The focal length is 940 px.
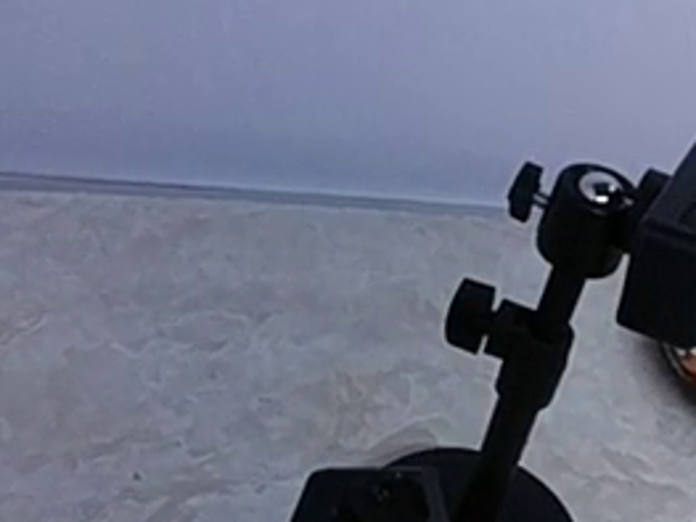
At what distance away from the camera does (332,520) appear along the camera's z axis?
0.169 metres

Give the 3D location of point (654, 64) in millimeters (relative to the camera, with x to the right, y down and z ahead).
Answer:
(192, -127, 563)

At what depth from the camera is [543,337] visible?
1.010ft

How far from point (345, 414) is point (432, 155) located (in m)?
0.206

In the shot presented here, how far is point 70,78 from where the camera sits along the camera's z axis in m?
0.554

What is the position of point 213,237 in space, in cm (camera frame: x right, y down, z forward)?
(-8.1, -1.5, 55.9)

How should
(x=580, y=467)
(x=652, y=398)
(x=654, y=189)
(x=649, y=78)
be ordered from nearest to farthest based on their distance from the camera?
(x=654, y=189), (x=580, y=467), (x=652, y=398), (x=649, y=78)

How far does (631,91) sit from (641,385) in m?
0.194

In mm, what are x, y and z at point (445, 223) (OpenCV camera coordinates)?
(63, -24, 597)

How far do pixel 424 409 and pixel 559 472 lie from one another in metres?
0.076

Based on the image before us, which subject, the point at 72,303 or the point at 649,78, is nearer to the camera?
the point at 72,303

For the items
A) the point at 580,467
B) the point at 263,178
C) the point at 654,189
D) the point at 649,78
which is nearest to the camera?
the point at 654,189

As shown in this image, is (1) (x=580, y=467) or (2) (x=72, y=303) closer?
(1) (x=580, y=467)

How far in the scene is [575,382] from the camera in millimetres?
502

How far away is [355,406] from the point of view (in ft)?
1.549

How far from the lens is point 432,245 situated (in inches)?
22.82

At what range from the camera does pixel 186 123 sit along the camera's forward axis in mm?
579

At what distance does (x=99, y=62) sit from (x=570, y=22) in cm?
28.5

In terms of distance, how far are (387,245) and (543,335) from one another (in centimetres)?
27.2

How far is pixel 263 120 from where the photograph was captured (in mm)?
581

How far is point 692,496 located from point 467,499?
0.484 feet

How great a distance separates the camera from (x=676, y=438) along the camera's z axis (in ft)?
1.570

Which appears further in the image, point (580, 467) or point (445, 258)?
point (445, 258)
